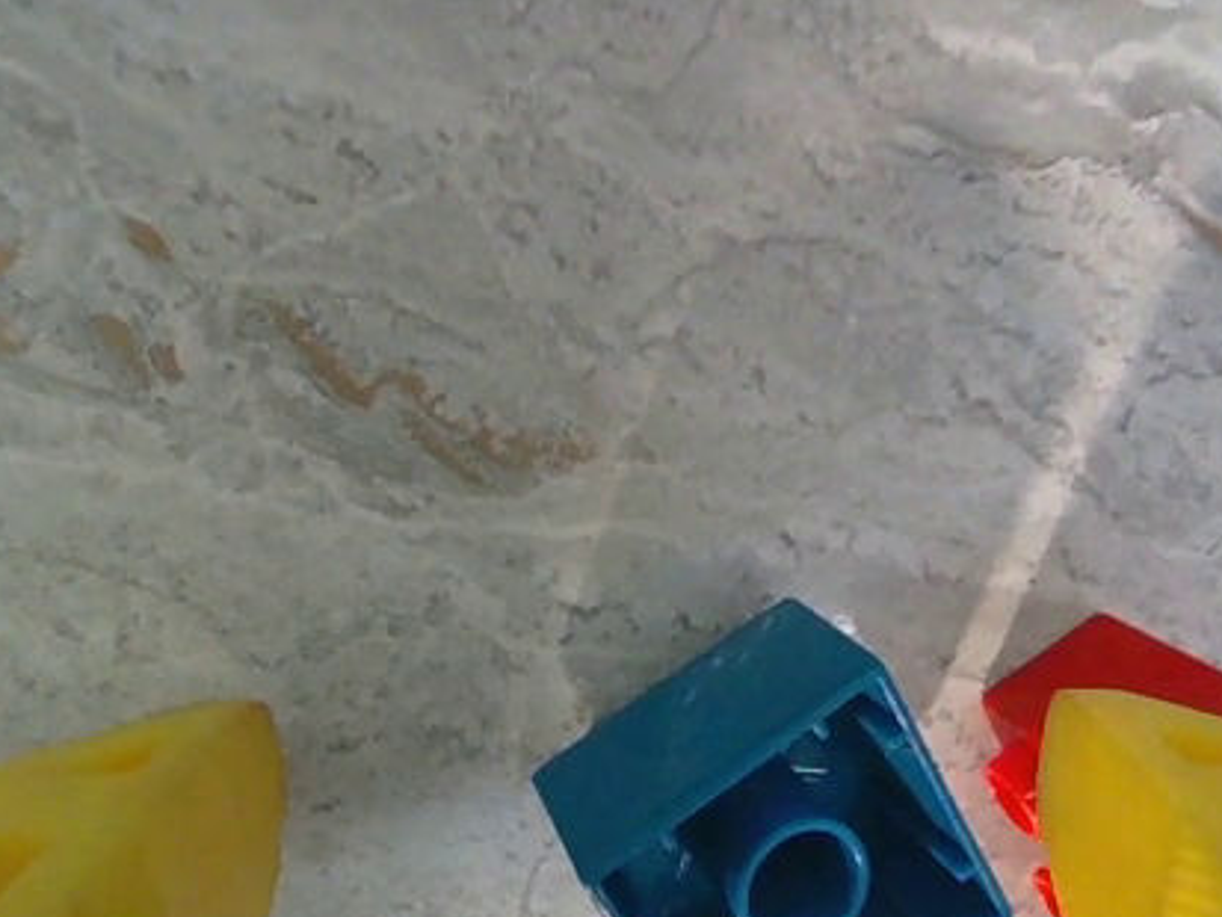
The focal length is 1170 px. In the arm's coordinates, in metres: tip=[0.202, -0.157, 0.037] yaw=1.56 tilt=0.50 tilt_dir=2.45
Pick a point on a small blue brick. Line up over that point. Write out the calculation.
Small blue brick: at (773, 856)
Going straight down, the gripper lands at: (571, 653)
Error right in the picture: about 0.015 m
Error up in the picture: about -0.016 m
Picture right, in the arm's axes = (cos(yaw), sin(yaw)) = (cos(1.56), sin(1.56)) = (0.011, 1.000)
Picture up, in the arm's axes = (-sin(yaw), cos(yaw)) = (-1.000, 0.011)
Move = error right * picture right + error up * picture up = 0.015 * (0.011, 1.000) + (-0.016) * (-1.000, 0.011) = (0.016, 0.015) m
Goal = tip + move = (0.202, -0.157) + (0.016, 0.015) = (0.218, -0.142) m
Distance to move = sqrt(0.016^2 + 0.015^2) = 0.022 m
Lined up already (within 0.02 m)? 0.022 >= 0.02, so no
